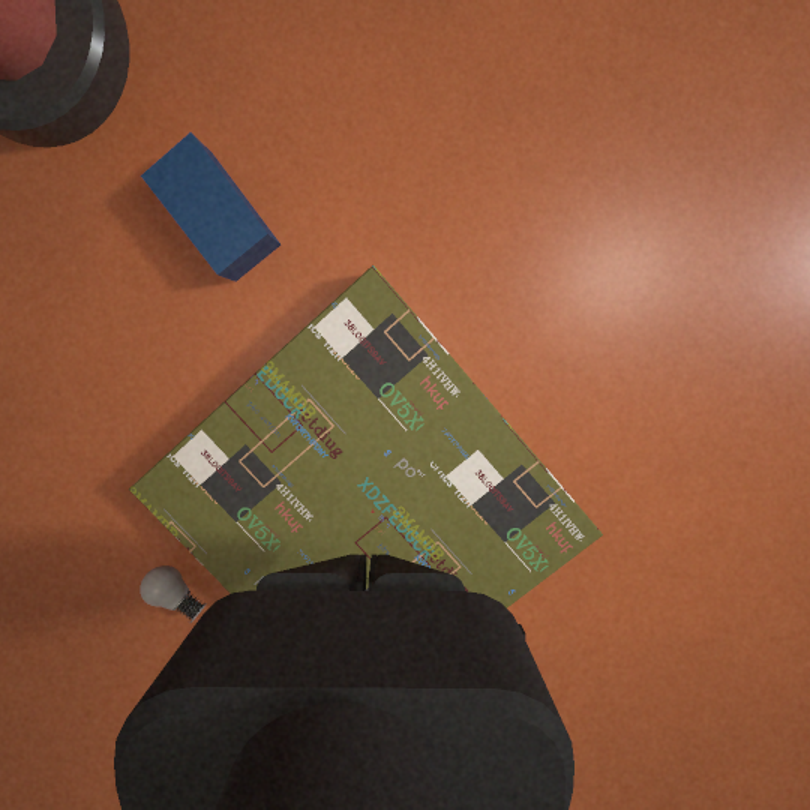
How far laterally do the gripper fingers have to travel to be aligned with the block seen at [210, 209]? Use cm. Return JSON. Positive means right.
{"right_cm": -7.2}
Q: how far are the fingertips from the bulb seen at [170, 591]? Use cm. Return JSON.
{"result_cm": 12.3}
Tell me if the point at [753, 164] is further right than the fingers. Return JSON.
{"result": true}
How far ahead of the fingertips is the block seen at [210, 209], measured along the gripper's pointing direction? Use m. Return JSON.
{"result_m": 0.036}
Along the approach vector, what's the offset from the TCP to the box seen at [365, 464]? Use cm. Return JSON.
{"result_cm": 3.7}
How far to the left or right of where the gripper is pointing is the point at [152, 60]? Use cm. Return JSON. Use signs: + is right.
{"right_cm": -10.5}
